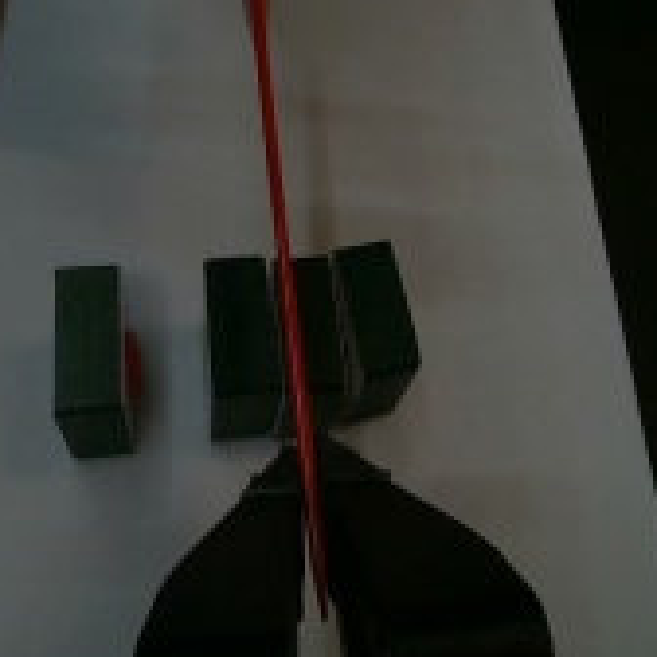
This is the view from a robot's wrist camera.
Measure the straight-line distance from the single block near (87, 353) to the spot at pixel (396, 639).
~12.4 cm.

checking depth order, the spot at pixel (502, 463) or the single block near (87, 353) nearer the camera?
The single block near (87, 353).

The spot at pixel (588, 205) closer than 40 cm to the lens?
Yes.

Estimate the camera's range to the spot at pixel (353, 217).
~23.9 cm.

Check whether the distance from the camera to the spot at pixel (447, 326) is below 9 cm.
No.

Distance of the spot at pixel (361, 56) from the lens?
~26.6 cm.

